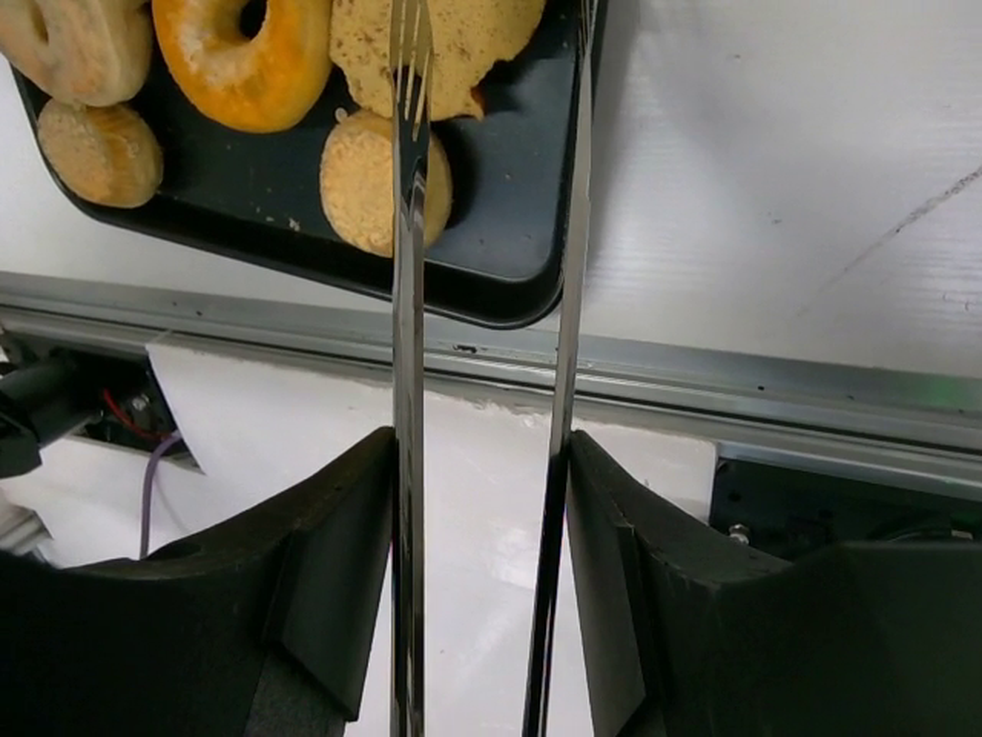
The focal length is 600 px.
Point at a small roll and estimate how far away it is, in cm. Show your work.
Pixel: (103, 152)
Opposite edges: (41, 150), (162, 159)
Apparent size = √((162 − 41)² + (159 − 150)²) = 121 px
Physical size ≈ 6.9 cm
Depth = focal length × physical size ÷ apparent size = 600 × 6.9 ÷ 121 = 34.2 cm
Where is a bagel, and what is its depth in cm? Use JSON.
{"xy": [257, 85], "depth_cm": 25.8}
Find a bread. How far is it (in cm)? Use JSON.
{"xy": [479, 34], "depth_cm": 22.3}
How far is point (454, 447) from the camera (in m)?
0.36
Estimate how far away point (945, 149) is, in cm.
20.1
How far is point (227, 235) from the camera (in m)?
0.34
